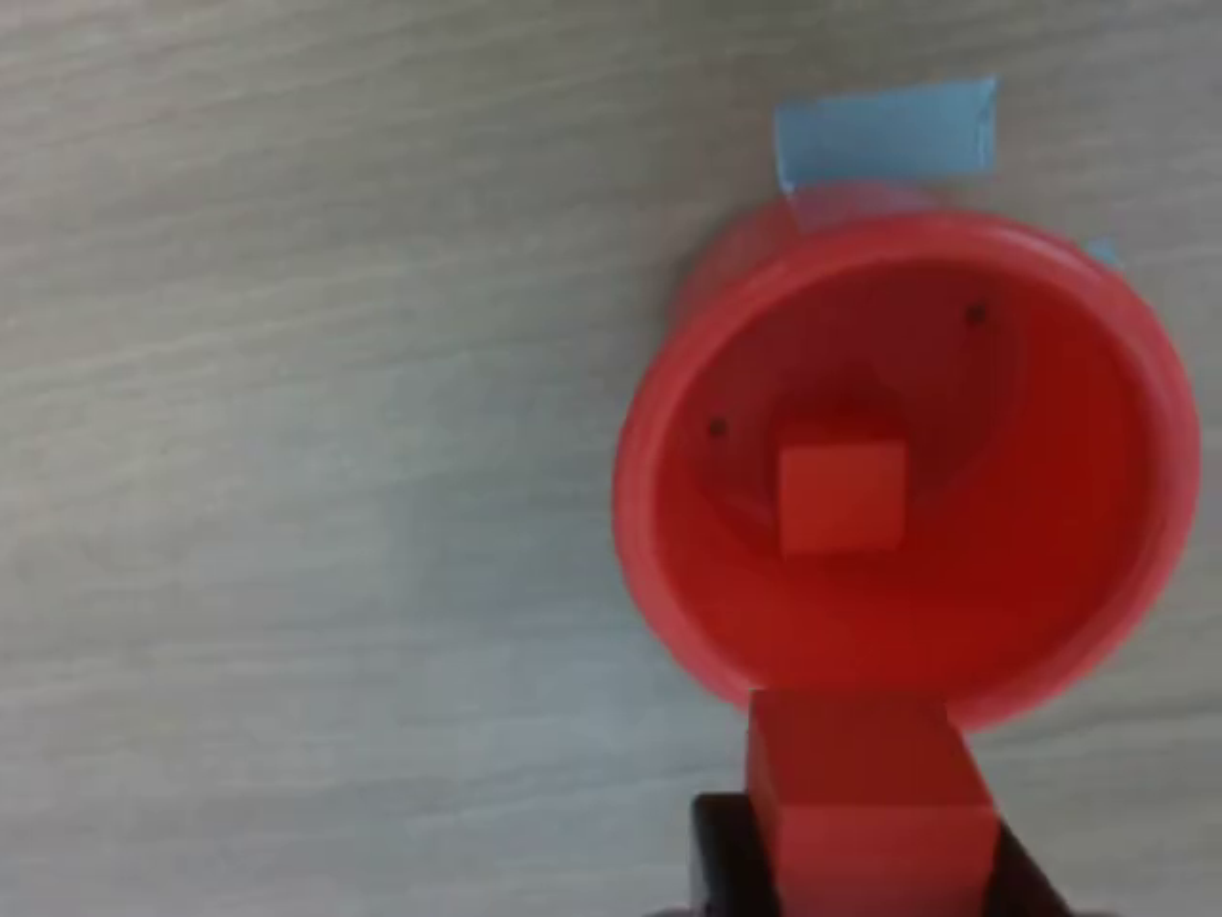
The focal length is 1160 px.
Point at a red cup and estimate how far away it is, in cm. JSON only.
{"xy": [974, 516], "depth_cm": 24.9}
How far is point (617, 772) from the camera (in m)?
0.310
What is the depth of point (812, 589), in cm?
24.4
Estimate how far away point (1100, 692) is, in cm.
29.4
